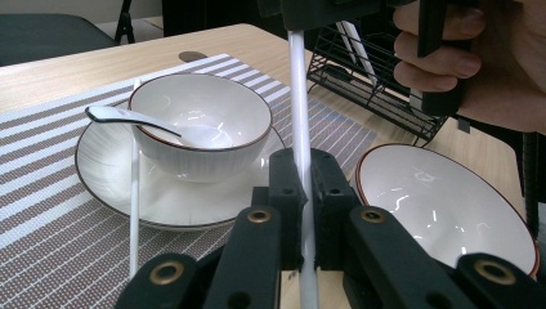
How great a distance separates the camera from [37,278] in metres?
0.177

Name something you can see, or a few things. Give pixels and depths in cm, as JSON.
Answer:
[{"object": "chopstick", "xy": [300, 160], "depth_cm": 9.5}, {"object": "white spoon", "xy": [157, 124], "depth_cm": 20.7}, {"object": "plate", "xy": [102, 174], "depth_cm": 23.0}, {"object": "bowl", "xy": [205, 159], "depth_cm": 19.6}]

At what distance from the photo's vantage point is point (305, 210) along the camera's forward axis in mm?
89

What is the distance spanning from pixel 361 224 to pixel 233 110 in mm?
224

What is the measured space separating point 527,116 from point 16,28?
1.199 m

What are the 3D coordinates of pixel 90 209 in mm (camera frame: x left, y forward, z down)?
(145, 221, 43)

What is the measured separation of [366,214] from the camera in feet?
0.238

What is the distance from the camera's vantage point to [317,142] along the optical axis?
14.21 inches

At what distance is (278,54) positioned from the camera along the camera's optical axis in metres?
0.558

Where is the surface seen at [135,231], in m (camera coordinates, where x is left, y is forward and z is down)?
(0.087, 0.177, 0.049)

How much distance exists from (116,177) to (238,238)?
217 mm

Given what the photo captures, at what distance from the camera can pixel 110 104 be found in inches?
12.70

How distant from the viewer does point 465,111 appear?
193 millimetres

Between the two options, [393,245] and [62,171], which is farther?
[62,171]

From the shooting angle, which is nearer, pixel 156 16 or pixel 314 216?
pixel 314 216

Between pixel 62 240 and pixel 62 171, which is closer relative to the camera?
pixel 62 240

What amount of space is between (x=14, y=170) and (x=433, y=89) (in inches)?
12.92

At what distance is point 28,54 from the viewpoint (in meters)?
0.756
